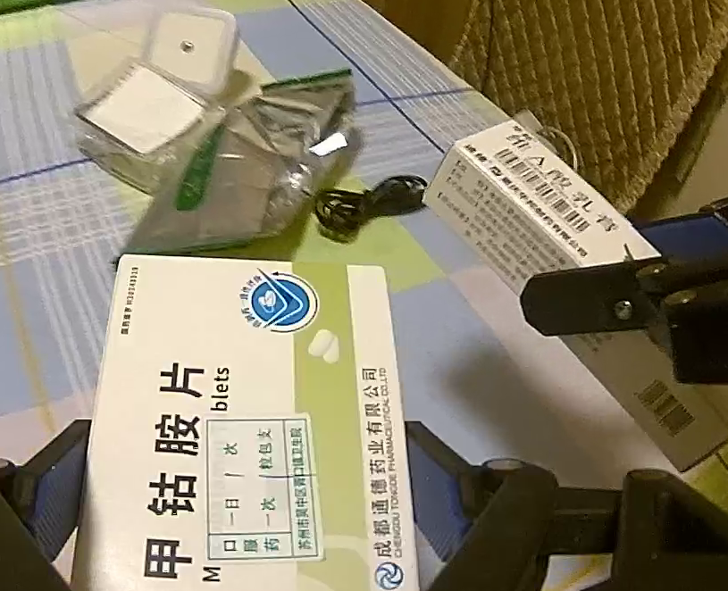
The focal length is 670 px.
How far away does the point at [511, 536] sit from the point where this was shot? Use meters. Looks like 0.083 m.
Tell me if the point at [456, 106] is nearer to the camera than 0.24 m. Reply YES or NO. NO
